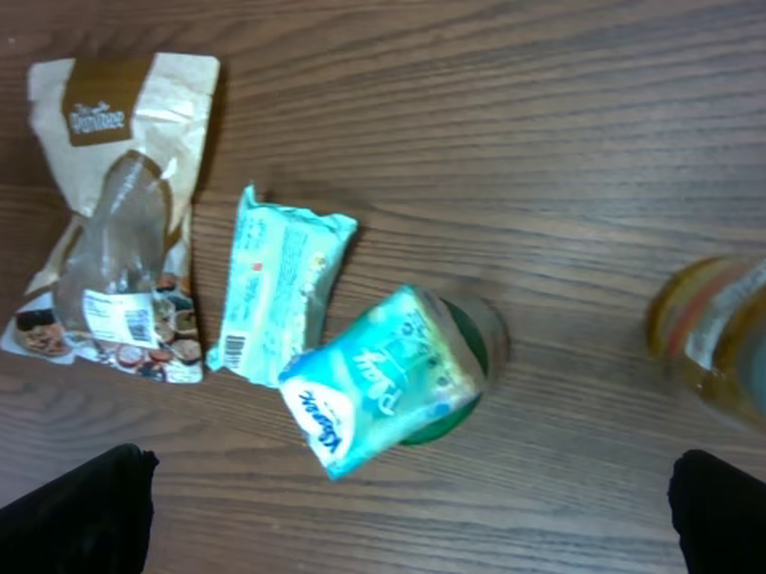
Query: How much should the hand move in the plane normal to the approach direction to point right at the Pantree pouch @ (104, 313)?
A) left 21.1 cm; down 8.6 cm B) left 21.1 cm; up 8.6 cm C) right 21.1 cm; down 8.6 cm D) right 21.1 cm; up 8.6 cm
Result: A) left 21.1 cm; down 8.6 cm
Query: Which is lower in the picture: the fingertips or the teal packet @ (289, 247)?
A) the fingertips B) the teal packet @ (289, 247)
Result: A) the fingertips
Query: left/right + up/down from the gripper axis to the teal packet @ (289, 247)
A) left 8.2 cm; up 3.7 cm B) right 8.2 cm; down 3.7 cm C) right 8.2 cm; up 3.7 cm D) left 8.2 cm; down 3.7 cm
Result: D) left 8.2 cm; down 3.7 cm
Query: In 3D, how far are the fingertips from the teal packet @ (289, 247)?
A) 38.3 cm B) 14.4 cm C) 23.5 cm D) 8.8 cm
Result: C) 23.5 cm
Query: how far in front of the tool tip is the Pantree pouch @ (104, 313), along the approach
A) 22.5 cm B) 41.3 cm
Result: A) 22.5 cm
